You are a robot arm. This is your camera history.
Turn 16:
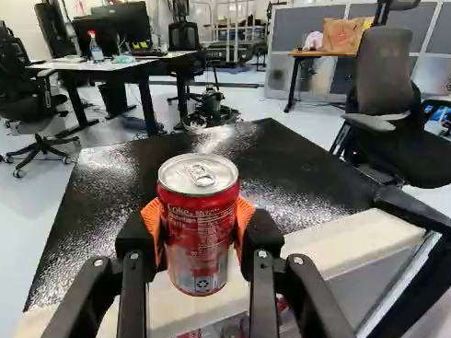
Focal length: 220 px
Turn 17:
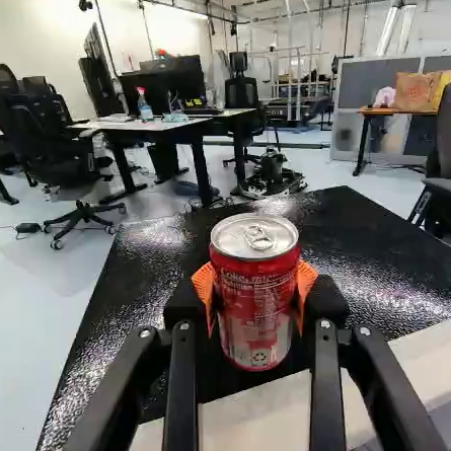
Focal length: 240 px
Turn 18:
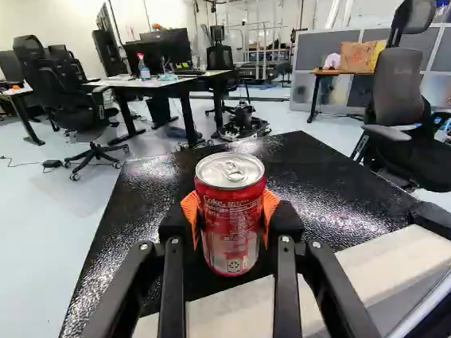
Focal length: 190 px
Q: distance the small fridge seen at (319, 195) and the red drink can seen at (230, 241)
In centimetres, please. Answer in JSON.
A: {"result_cm": 20.4}
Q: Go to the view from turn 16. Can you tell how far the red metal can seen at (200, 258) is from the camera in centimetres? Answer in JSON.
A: {"result_cm": 15.7}
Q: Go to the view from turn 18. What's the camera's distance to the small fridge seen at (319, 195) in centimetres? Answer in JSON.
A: {"result_cm": 30.4}
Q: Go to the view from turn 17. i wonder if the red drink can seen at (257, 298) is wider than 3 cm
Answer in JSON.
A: {"result": true}
